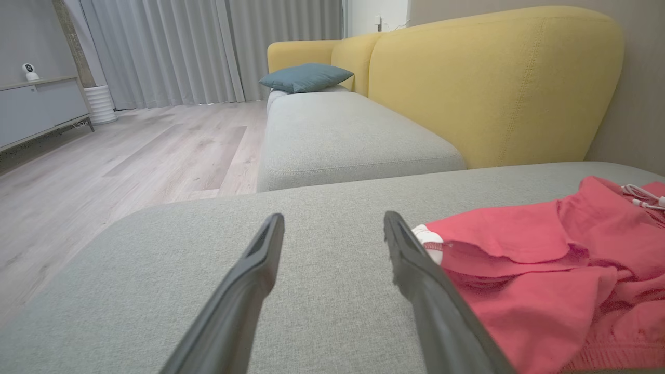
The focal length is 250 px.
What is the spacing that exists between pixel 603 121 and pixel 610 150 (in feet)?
0.26

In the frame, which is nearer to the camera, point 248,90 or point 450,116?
point 450,116

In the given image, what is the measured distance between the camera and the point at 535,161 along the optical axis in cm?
64.5

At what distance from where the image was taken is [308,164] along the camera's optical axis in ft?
2.05

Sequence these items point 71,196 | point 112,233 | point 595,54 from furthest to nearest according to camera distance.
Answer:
1. point 71,196
2. point 595,54
3. point 112,233

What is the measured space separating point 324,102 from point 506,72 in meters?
0.78

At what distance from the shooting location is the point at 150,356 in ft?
0.66

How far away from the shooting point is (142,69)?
3.11 meters

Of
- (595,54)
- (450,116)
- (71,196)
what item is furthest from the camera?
(71,196)

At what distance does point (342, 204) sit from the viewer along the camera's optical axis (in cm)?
38.7

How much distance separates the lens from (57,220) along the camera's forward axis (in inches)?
41.20

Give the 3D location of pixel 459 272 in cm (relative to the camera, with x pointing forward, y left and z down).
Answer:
(19.4, -9.8, 5.7)

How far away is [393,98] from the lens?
3.979 ft

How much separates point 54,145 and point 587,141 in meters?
3.33

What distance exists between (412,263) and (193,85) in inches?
158.42

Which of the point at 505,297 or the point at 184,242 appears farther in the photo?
the point at 184,242

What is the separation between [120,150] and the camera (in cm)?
182.2

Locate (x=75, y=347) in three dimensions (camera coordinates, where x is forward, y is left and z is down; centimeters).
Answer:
(20.9, 22.7, 13.2)

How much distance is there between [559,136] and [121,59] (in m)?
4.29

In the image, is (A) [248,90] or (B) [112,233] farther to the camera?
(A) [248,90]

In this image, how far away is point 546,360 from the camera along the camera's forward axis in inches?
6.38

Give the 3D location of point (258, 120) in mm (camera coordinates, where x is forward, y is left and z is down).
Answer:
(2508, 728, -778)

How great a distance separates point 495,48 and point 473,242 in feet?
2.14
